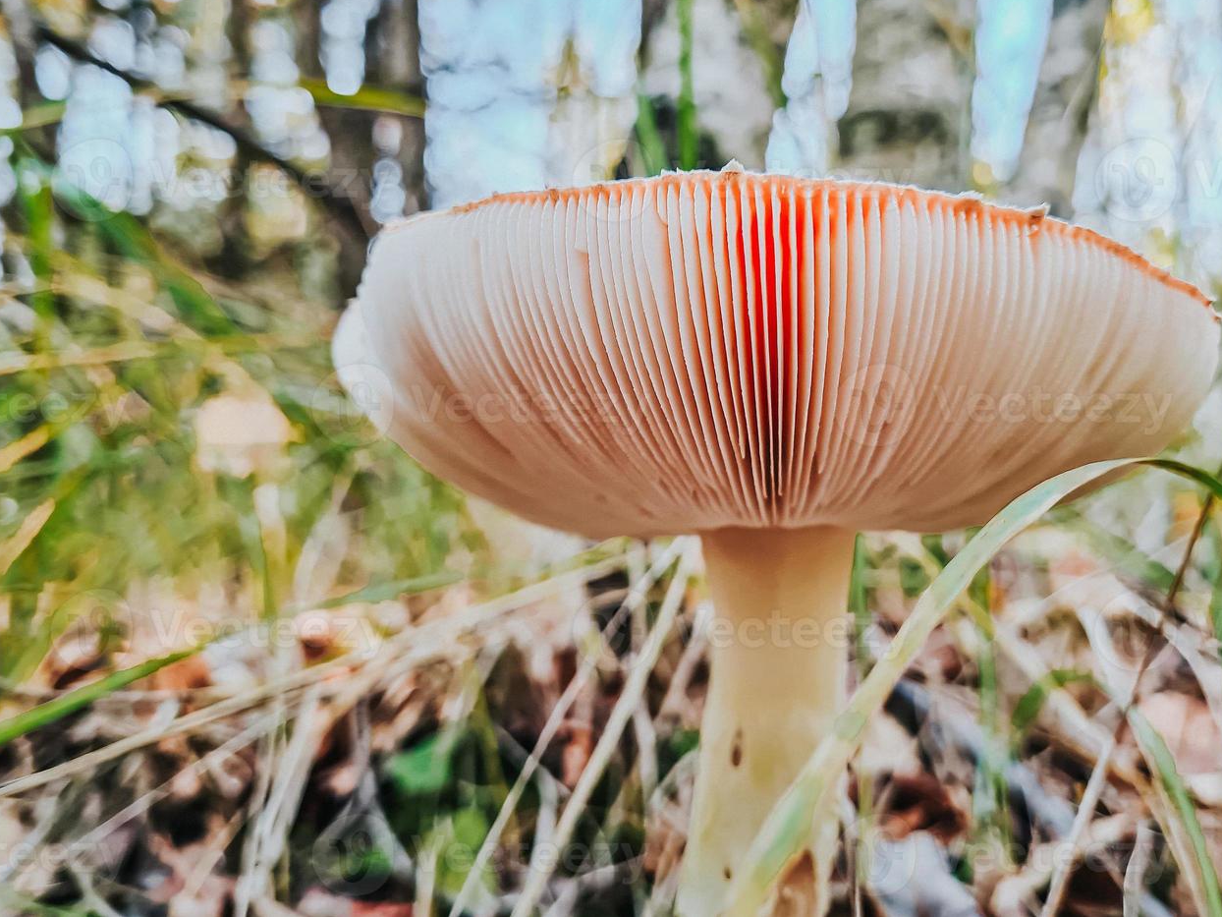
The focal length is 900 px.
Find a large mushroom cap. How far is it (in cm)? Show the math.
Position in the image: (768, 352)
Opposite edges: (335, 345), (1216, 352)
Size in pixels = √((1216 - 335)² + (352 - 345)²) = 881 px
Real size ≈ 12.0 cm
Distance = focal length × real size / size in pixels = 900 × 12.0 / 881 = 12.3 cm
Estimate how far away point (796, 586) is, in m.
0.160
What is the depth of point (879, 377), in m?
0.121
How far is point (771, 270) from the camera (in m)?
0.114
